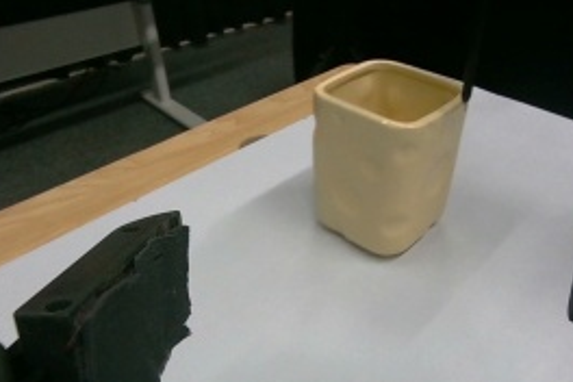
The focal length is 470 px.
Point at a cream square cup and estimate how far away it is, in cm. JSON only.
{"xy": [389, 198], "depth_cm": 30.4}
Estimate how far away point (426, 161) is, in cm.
29.6
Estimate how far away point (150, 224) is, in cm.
9.0
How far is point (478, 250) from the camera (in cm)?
35.4
